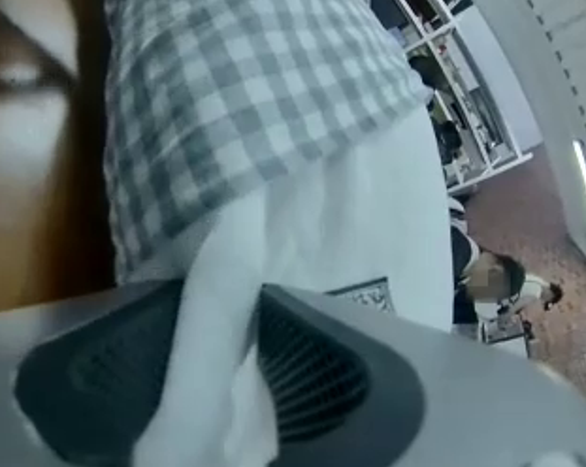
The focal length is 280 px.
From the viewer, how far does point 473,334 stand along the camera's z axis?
2.728 m

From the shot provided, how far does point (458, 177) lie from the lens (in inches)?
131.76

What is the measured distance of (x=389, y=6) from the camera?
8.295 feet

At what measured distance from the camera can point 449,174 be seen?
341.5cm

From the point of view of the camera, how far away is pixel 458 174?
3.337 m
